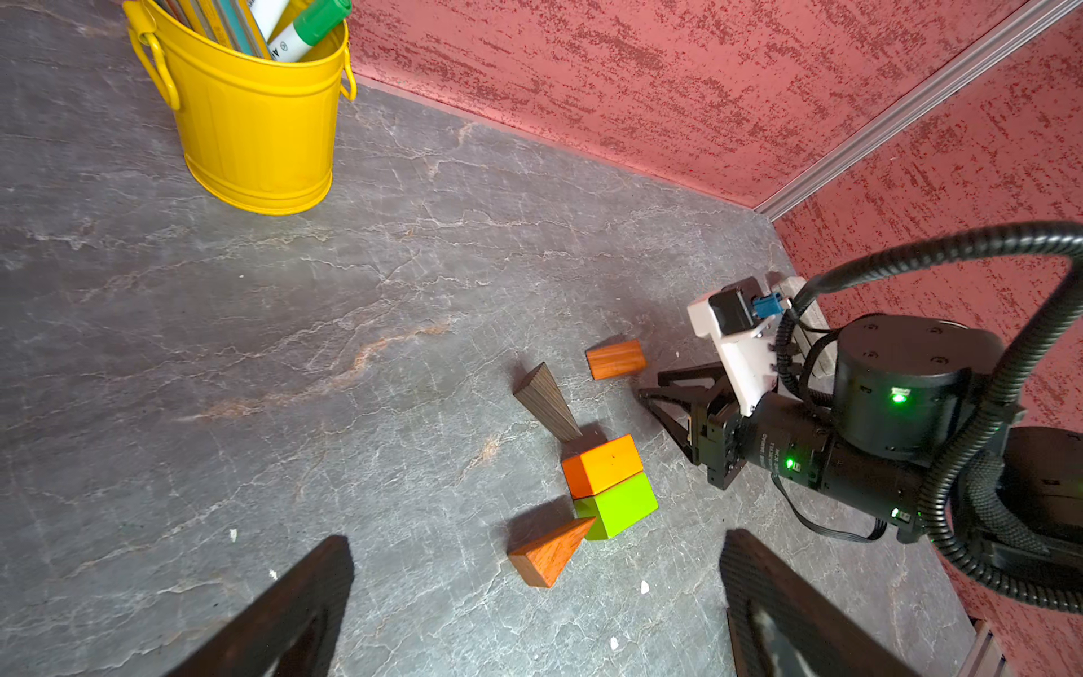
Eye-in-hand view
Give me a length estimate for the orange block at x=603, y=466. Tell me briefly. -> Best guess, 0.065 metres.
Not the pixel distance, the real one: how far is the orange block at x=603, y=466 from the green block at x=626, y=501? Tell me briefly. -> Somewhere around 0.031 metres.
